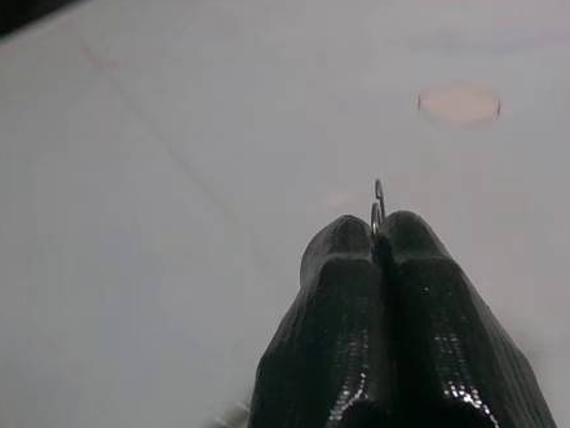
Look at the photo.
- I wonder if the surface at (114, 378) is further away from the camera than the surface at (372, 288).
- Yes
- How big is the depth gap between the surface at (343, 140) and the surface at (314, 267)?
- Around 211mm
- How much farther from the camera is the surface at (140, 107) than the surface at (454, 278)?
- Around 268mm
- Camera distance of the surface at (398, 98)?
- Around 325mm
